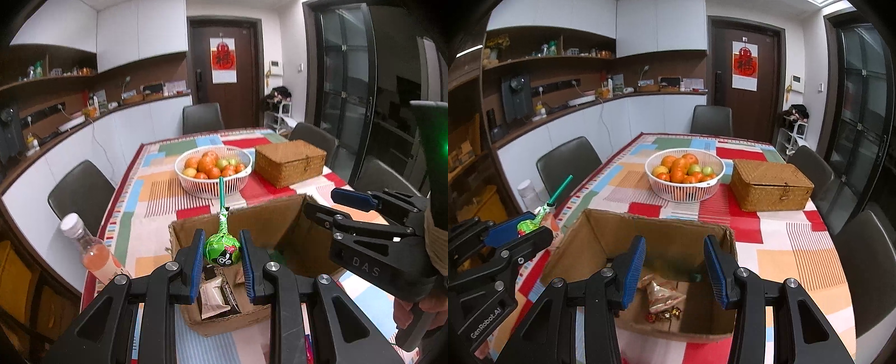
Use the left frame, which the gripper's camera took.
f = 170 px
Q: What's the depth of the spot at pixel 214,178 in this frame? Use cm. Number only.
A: 49.5
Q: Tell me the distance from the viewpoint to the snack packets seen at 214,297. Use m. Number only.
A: 0.230
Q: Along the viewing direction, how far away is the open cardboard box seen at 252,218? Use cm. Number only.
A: 26.6
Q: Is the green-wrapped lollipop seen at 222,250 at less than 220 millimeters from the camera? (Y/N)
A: Y
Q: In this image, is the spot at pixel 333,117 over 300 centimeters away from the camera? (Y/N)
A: N
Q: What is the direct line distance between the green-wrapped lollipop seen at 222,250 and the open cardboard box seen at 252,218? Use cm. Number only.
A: 17.0
